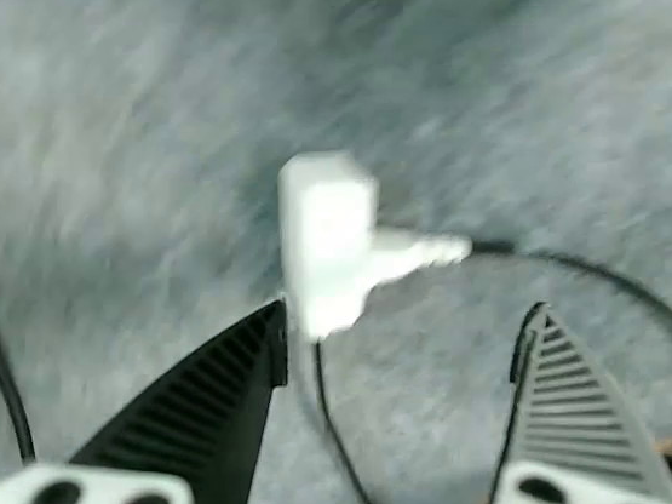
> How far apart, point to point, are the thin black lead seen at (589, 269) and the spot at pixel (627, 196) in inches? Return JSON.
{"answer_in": 1.1}
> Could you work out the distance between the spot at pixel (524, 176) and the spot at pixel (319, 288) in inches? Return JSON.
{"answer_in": 3.0}
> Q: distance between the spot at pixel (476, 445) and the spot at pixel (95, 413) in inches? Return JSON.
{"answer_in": 6.2}
